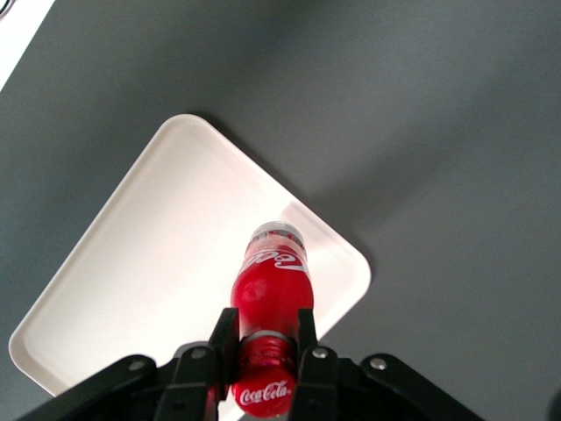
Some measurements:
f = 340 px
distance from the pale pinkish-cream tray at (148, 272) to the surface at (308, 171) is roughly 8.0 inches
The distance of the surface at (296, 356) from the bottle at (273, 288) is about 1.7 inches.
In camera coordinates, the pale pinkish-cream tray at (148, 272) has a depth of 14.4 inches.
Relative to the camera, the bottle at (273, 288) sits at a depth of 6.6 inches.
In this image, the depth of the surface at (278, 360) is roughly 4.8 inches.
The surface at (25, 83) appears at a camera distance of 13.6 inches.
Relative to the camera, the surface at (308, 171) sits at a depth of 13.2 inches.
